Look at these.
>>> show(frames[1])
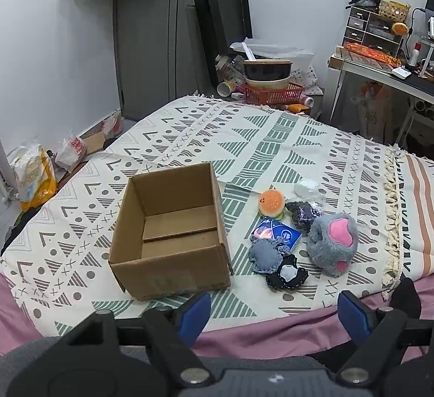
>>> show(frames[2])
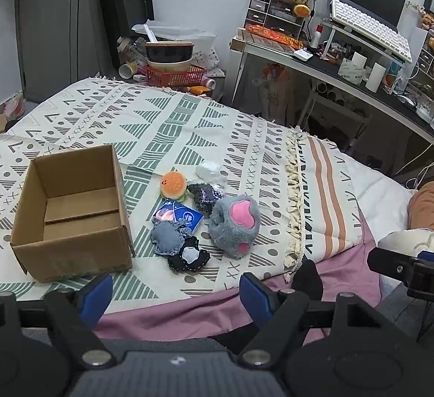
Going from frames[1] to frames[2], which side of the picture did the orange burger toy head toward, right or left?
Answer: left
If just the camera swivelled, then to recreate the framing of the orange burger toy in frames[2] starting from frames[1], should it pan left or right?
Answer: right
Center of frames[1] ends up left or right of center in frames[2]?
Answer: left
